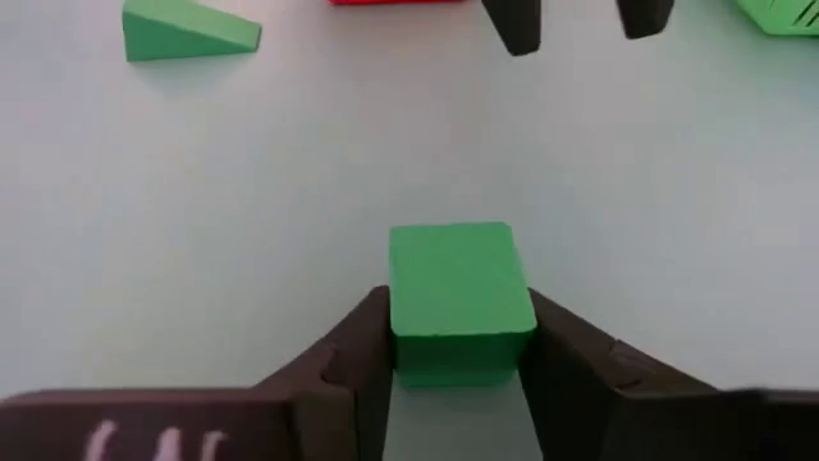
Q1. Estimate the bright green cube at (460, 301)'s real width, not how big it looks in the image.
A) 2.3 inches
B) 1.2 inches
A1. B) 1.2 inches

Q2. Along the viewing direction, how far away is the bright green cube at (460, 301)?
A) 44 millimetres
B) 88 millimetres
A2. B) 88 millimetres

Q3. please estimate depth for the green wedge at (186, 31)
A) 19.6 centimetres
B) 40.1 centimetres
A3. A) 19.6 centimetres

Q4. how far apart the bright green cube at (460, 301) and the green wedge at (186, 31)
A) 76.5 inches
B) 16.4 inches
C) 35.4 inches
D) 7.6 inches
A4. D) 7.6 inches

